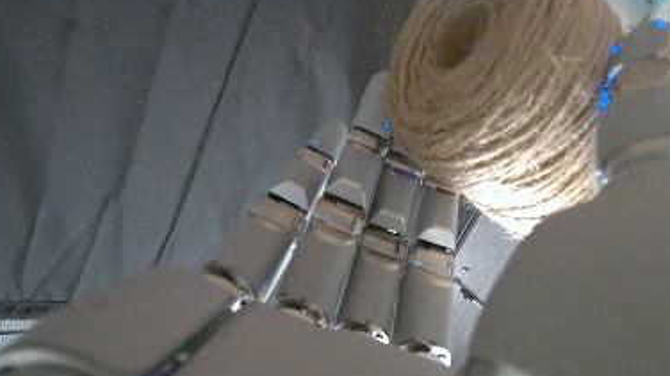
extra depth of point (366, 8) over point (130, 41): 0.125 meters.
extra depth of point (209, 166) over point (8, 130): 0.135 meters.
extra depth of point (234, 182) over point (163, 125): 0.091 meters.
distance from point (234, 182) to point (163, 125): 0.134 meters.
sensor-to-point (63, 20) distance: 0.496 meters.
